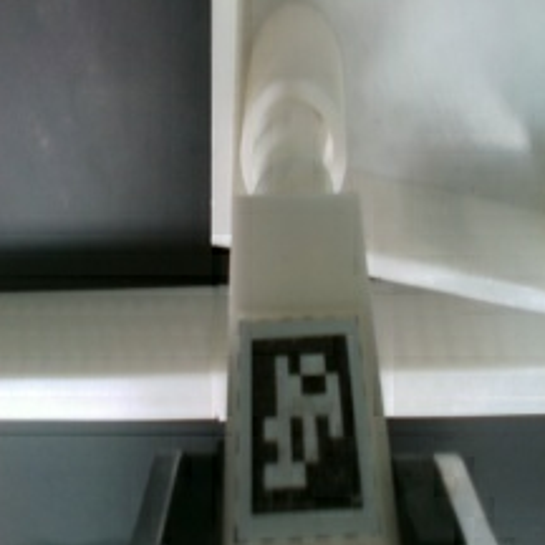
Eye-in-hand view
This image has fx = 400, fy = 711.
Looking at this photo, what's the depth of the surface at (223, 175) (centimeters)? No need to be exact. Format: JSON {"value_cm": 13}
Which object has the greater depth, the surface at (147, 21) or the surface at (3, 394)? Format: JSON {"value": "surface at (3, 394)"}
Estimate the camera's range to the surface at (117, 359). Give it in centimeters. No need to be exact. Format: JSON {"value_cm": 18}
The surface at (34, 475) — depth (centimeters)? No need to be exact. Format: JSON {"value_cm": 29}
how far away is the surface at (316, 104) from the surface at (3, 394)
Give it in centimeters. No need to be exact. Format: JSON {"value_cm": 16}
Where along the depth axis is the surface at (316, 104), counting from the camera (centimeters)? No need to be exact. Format: JSON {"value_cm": 11}
